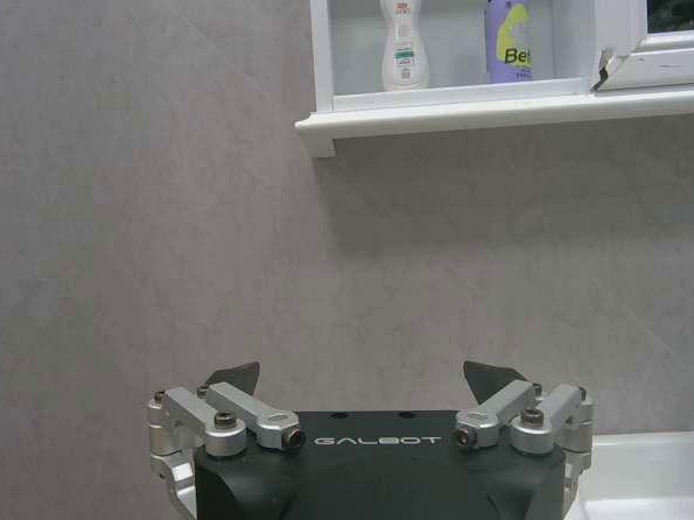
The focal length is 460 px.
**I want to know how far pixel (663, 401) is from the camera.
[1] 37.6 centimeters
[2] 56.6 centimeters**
[2]

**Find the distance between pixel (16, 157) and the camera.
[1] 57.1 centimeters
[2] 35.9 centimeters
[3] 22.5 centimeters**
[1]

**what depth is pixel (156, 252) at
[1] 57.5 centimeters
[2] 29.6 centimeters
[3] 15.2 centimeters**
[1]

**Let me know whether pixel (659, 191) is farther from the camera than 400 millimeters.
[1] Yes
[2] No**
[1]

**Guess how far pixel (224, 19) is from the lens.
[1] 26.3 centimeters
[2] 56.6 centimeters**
[2]

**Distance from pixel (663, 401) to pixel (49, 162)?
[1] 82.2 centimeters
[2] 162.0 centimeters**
[1]

